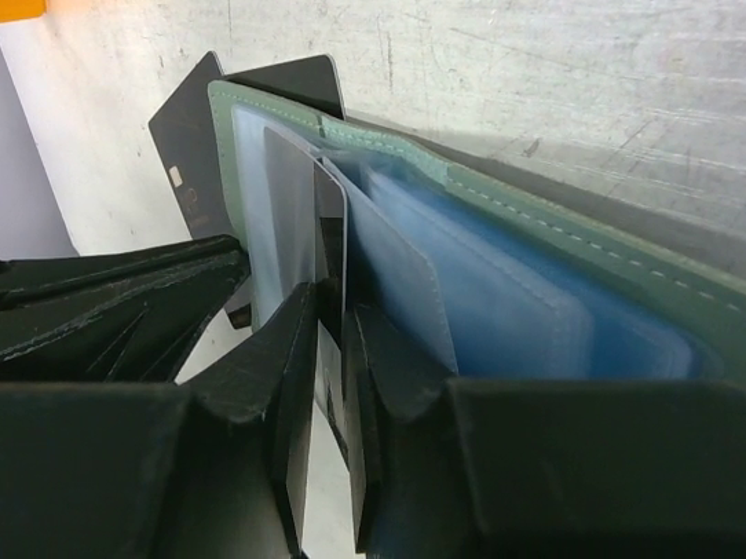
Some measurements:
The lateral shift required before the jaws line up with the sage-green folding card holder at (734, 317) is 6cm right.
